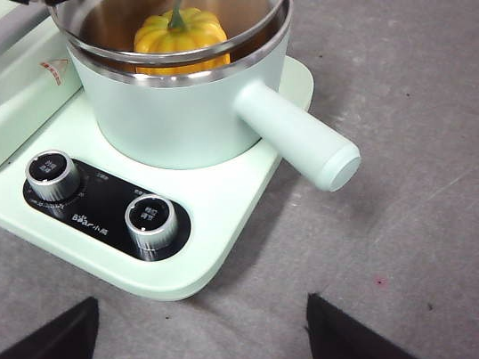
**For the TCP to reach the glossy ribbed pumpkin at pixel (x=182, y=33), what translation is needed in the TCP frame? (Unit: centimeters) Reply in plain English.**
Relative to the jaws and in their own frame, the glossy ribbed pumpkin at pixel (x=182, y=33) is 1.5 centimeters to the left, 8.8 centimeters up and 23.5 centimeters forward.

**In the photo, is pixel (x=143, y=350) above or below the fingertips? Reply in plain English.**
Pixel (x=143, y=350) appears below the fingertips in the photo.

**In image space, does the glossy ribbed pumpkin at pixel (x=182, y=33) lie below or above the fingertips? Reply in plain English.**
In the image, the glossy ribbed pumpkin at pixel (x=182, y=33) is above the fingertips.

